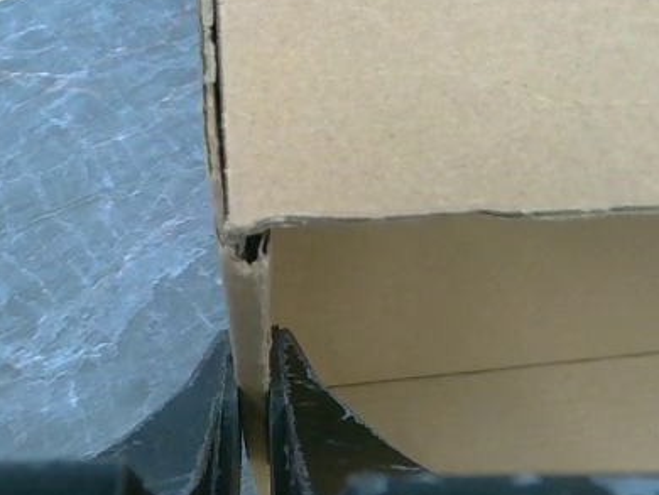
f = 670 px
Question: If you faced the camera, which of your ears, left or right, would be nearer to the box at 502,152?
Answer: left

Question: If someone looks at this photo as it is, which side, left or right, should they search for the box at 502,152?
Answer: right

